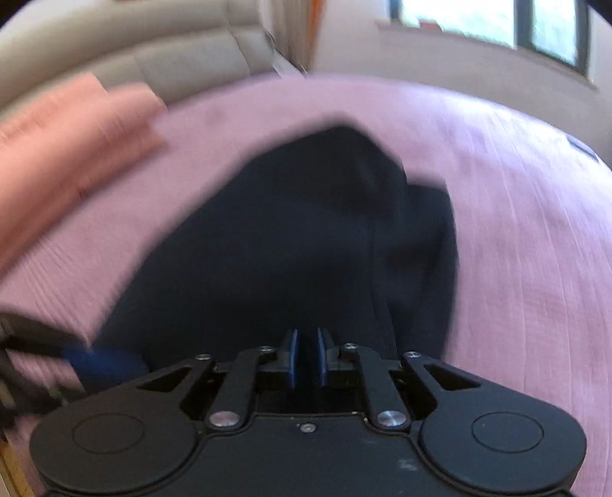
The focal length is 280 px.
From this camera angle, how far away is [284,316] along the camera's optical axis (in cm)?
15.8

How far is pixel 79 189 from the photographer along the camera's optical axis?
44.4 cm

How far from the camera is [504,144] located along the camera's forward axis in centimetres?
64.5

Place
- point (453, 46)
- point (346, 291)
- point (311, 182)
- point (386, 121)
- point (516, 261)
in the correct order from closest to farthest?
point (346, 291) < point (311, 182) < point (516, 261) < point (386, 121) < point (453, 46)

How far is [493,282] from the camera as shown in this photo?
27.8 centimetres

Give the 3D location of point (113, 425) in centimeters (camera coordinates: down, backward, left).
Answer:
(3.7, -4.8, 4.7)

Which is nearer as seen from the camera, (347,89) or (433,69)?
(347,89)

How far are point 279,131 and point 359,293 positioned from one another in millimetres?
638

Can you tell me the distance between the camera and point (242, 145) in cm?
61.5

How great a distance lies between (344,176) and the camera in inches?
8.29

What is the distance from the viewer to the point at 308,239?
0.181 m

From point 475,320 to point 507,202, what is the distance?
30.0 centimetres

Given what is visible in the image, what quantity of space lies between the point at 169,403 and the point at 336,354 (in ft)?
0.190

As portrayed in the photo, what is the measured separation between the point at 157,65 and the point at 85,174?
0.779 m

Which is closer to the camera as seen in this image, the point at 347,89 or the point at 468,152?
the point at 468,152

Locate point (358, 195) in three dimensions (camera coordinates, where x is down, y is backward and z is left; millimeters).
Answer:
(-53, -203, -33)

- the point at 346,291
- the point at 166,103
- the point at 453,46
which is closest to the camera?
the point at 346,291

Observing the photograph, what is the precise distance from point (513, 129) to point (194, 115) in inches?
48.22

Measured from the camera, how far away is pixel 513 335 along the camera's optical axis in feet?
0.743

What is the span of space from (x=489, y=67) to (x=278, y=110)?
60.82 inches

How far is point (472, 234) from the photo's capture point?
33.8 cm

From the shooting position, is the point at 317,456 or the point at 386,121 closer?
the point at 317,456

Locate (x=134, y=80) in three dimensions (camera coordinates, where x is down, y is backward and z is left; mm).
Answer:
(-740, -780, 701)
